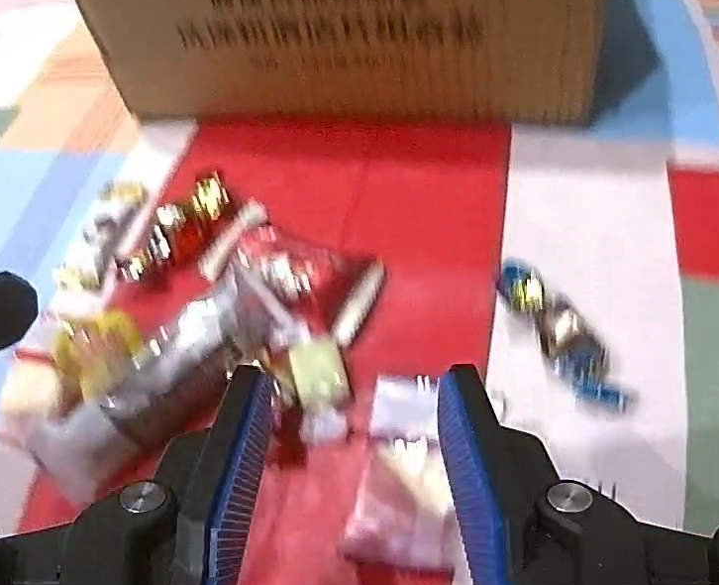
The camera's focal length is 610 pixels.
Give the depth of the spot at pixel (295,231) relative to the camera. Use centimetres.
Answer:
It's roughly 25.4 cm from the lens.
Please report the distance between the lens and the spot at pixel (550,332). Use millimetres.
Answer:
I'd say 195 mm.
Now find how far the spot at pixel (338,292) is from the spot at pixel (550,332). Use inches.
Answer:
That's roughly 3.0 in.
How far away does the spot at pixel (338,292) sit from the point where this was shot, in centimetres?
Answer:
Around 22.3 cm.
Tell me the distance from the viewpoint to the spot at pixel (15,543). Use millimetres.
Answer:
Roughly 74 mm from the viewpoint.
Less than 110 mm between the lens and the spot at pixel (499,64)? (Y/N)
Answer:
N
